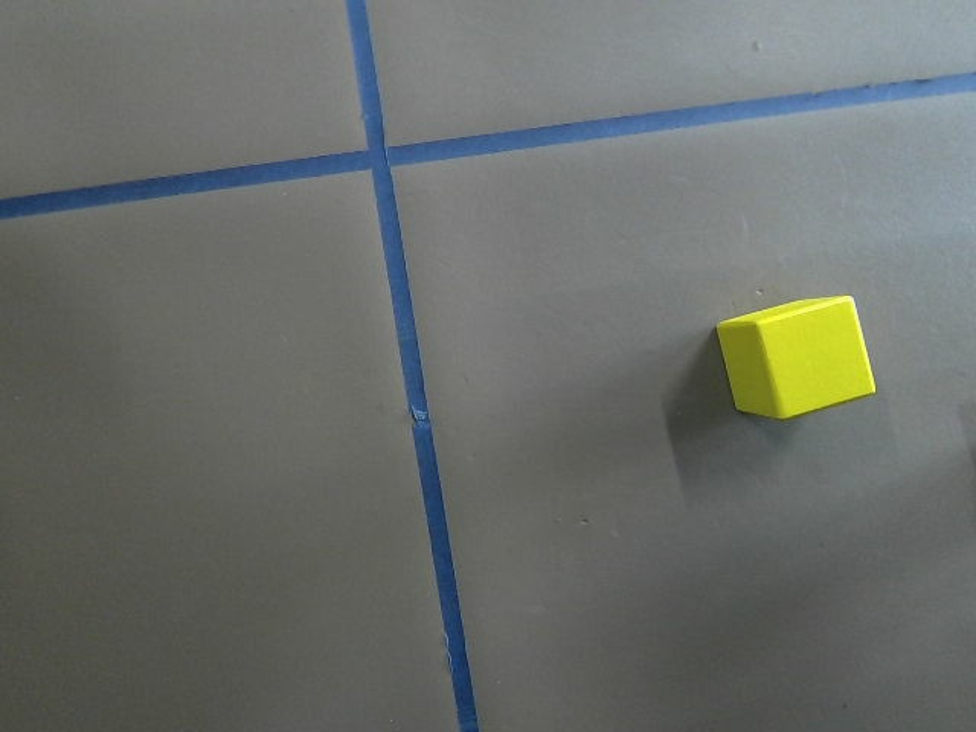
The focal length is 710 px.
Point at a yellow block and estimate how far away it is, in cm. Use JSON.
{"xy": [795, 357], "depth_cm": 33.1}
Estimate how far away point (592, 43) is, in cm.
37.0
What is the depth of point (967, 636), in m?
0.40
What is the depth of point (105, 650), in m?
0.36
